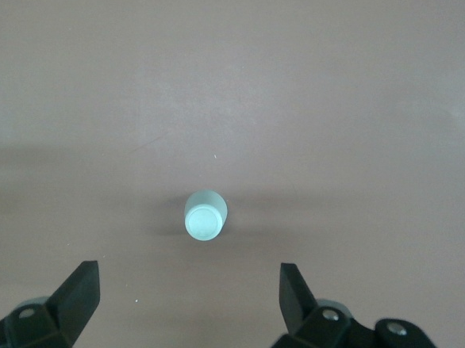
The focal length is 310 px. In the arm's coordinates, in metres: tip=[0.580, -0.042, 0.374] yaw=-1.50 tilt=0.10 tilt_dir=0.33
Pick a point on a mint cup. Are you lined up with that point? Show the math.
Mint cup: pixel (206, 207)
Spot straight below the gripper: (210, 189)
Error right in the image: about -0.004 m
Error up in the image: about -0.018 m
Image right, in the arm's axes = (cos(yaw), sin(yaw)) = (cos(-1.50), sin(-1.50)) = (0.071, -0.997)
Image up, in the arm's axes = (-sin(yaw), cos(yaw)) = (0.997, 0.071)
Move = error right * image right + error up * image up = -0.004 * (0.071, -0.997) + (-0.018) * (0.997, 0.071) = (-0.018, 0.003) m
Goal = tip + move = (0.580, -0.042) + (-0.018, 0.003) = (0.562, -0.039) m
Length of the move = sqrt((-0.018)^2 + 0.003^2) = 0.018 m
Lined up (within 0.02 m)? 0.018 < 0.02, so yes
